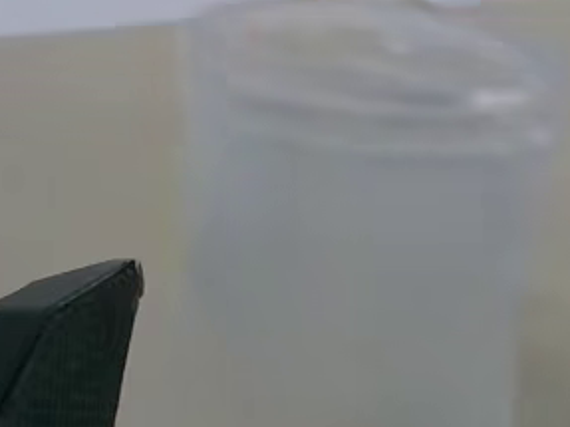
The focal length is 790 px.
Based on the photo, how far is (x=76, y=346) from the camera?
3.12 inches

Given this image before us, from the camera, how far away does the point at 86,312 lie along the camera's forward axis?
83 mm

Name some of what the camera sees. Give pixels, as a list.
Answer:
- upright bottle (366, 362)

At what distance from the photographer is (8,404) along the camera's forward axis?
6.6 centimetres

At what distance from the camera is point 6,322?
0.074 metres

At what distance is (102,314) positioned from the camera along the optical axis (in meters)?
0.089
